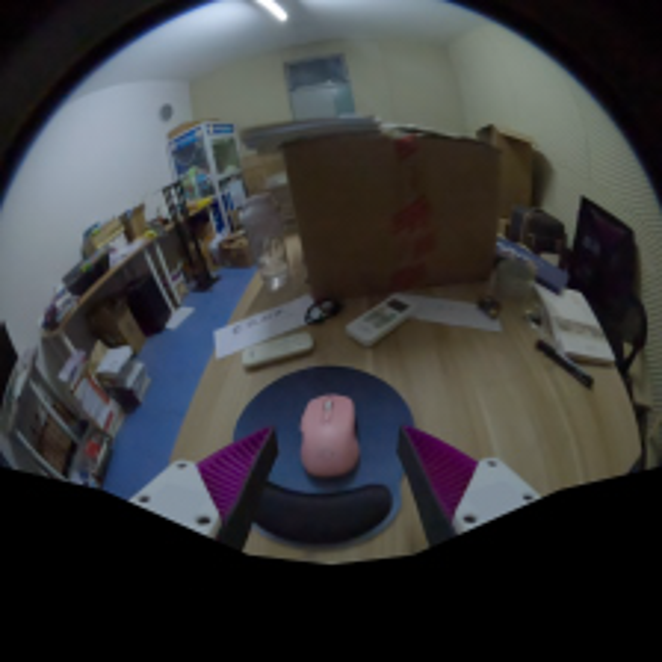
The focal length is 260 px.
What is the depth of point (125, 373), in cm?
118.8
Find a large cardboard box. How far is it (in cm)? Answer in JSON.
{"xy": [376, 214], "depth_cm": 40.7}
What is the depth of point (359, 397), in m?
0.333
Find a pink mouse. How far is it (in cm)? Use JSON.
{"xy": [329, 447], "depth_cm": 24.6}
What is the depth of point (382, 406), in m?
0.317
